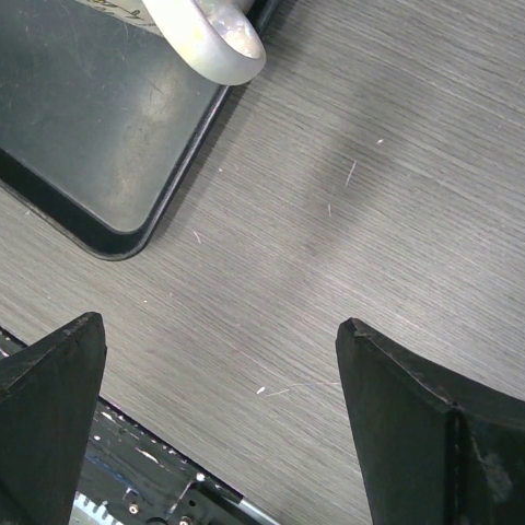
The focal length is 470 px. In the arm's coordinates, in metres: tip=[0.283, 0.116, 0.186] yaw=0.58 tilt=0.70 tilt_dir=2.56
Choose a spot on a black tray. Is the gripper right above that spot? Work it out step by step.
Black tray: at (53, 92)
Going straight down, the gripper lands at: (308, 235)
Offset right in the image ≈ -0.190 m
Offset up in the image ≈ 0.097 m
Image right, in the arm's axes = (cos(yaw), sin(yaw)) = (cos(0.58), sin(0.58)) = (0.836, 0.548)
Image up, in the arm's axes = (-sin(yaw), cos(yaw)) = (-0.548, 0.836)
Move = offset right × image right + offset up × image up = -0.190 × (0.836, 0.548) + 0.097 × (-0.548, 0.836) = (-0.212, -0.023) m
Target = tip + move = (0.283, 0.116) + (-0.212, -0.023) = (0.071, 0.093) m
Distance to move = √((-0.212)² + (-0.023)²) = 0.213 m
Lined up (within 0.02 m)? 0.213 ≥ 0.02, so no
